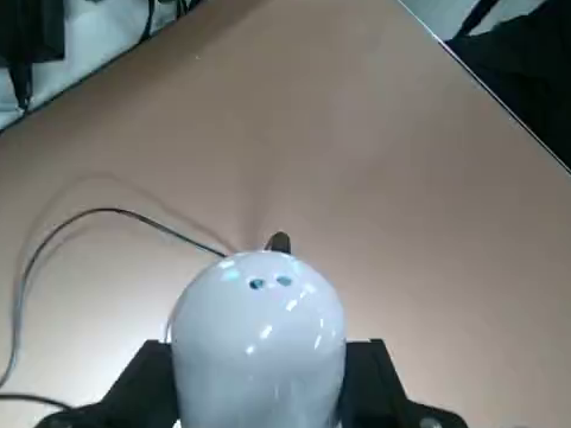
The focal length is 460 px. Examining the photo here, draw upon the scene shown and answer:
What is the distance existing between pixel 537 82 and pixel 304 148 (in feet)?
1.608

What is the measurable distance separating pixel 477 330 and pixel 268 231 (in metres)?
0.271

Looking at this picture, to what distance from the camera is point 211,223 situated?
0.495m

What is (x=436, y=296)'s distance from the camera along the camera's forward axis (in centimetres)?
53.2

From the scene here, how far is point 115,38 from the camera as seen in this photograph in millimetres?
540

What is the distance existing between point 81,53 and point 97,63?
2.1 cm

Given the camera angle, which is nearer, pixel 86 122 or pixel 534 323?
pixel 86 122

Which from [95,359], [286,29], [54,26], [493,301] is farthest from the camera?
[286,29]

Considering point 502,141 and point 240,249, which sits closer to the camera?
point 240,249

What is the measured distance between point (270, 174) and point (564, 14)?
60.5cm

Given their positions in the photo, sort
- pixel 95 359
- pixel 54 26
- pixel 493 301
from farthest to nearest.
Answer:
pixel 493 301 > pixel 54 26 > pixel 95 359

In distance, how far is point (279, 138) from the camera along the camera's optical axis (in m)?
0.545

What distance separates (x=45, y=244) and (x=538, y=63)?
0.805 metres

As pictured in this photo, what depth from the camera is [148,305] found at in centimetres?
45.6

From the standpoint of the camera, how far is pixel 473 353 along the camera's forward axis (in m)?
0.523

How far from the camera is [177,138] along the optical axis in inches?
20.25

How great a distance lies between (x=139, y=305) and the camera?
0.453 meters

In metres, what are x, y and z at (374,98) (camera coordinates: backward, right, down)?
(-0.595, 0.116, -0.150)

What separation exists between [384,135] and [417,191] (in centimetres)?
8.2

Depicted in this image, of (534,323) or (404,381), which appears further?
(534,323)

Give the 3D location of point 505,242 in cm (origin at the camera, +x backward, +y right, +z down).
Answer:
(-57.8, 28.0, 3.6)

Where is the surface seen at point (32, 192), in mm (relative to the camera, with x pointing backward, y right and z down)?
(-459, -252, -21)

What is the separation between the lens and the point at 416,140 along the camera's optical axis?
592 millimetres
